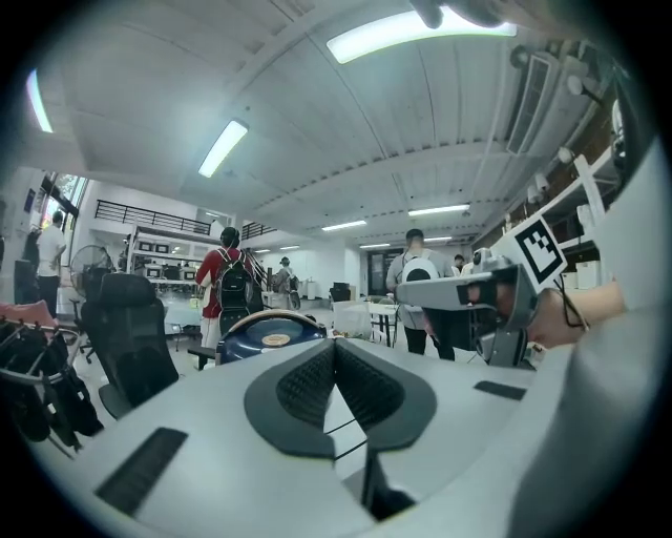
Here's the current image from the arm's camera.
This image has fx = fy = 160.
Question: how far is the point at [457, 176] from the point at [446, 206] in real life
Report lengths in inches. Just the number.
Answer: 24.9

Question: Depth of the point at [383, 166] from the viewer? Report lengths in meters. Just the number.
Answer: 2.066

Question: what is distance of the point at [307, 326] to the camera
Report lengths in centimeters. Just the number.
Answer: 38.7

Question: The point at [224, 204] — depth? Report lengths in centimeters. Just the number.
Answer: 309.5

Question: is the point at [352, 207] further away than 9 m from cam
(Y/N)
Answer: N

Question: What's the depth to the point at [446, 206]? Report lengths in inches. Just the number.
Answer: 102.7

